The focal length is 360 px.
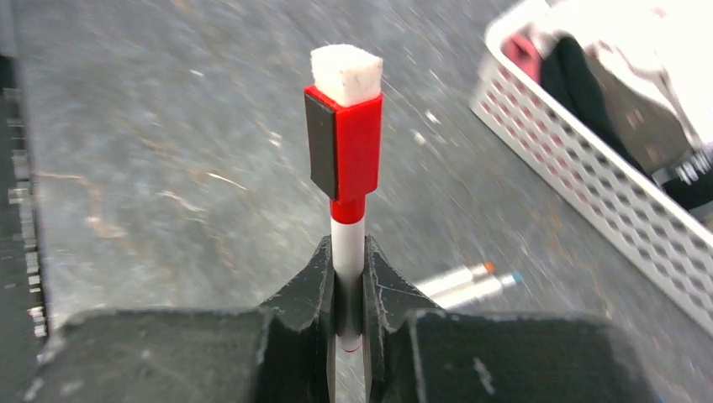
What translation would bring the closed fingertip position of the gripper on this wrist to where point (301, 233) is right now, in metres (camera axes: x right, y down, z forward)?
(-0.042, 0.009, 0.148)

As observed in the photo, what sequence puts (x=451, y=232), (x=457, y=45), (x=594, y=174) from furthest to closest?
(x=457, y=45)
(x=451, y=232)
(x=594, y=174)

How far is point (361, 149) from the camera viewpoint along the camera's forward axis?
75 mm

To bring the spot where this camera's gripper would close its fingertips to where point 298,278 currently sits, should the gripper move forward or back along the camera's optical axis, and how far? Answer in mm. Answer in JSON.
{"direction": "back", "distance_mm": 51}

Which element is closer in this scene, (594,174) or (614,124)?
(614,124)

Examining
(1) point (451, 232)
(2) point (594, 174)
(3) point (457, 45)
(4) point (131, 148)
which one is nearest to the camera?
(2) point (594, 174)

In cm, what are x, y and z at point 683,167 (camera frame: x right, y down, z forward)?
(20.5, -2.2, 22.5)

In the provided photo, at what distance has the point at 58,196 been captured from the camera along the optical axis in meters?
0.310

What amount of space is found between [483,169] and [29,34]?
1.511ft

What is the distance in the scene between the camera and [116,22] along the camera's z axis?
14.37 inches

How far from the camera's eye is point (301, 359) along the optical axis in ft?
0.147

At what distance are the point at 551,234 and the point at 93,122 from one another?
1.363ft

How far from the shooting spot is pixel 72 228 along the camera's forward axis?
11.84 inches

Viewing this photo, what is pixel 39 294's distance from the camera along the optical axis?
0.934 feet

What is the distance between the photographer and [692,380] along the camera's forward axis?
263 millimetres

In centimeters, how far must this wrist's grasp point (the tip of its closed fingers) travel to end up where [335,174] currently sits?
7.7

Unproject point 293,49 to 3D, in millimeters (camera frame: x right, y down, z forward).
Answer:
(-60, -149, 353)

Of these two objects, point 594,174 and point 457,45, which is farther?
point 457,45

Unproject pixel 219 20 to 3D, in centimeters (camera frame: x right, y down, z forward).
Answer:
(-13.7, -18.4, 36.5)

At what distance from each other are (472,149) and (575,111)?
0.310ft

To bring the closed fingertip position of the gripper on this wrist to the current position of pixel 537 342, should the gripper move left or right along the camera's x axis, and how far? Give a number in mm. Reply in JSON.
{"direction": "right", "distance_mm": 18}

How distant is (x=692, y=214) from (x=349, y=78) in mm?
268

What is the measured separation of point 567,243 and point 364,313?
27.9 centimetres

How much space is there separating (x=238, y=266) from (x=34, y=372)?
164 millimetres

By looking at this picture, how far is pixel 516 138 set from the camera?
0.986 feet

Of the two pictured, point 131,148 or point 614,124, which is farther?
point 131,148

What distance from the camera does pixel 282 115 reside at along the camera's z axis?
33.1 cm
